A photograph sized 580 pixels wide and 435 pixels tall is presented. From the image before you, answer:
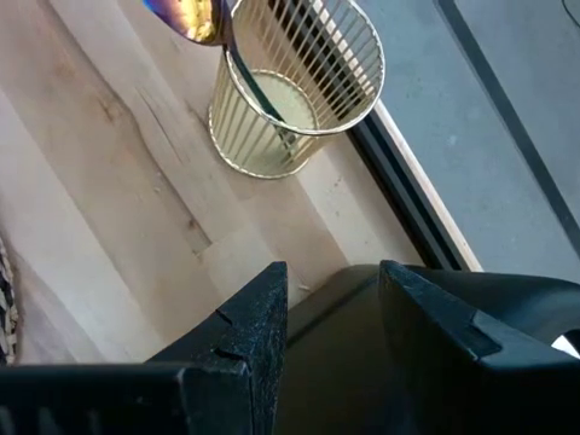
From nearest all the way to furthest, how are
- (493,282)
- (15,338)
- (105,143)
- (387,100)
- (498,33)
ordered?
(493,282), (15,338), (105,143), (387,100), (498,33)

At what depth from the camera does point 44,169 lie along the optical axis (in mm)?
240

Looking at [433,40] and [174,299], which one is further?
[433,40]

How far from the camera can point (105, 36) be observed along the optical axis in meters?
0.260

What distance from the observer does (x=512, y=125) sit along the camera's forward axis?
4.587 feet

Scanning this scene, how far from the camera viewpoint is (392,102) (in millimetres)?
1277

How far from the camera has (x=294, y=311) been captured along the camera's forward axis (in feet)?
0.841

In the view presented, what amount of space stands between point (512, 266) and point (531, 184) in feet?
1.033

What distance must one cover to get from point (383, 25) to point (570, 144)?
86.1cm

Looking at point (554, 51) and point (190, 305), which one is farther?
point (554, 51)

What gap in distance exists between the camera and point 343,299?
21.5 centimetres

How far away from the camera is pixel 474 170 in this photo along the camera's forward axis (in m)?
1.326

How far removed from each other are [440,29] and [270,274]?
154.4 cm

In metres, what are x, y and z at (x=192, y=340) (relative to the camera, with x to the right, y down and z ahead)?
(-0.016, 0.020, 0.064)

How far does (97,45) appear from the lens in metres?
0.258

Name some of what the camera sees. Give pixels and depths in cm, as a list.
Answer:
- cup (288,90): 28.4 cm

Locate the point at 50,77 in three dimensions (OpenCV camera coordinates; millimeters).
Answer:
(-148, -86, 248)

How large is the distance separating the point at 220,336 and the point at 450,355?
0.040 m
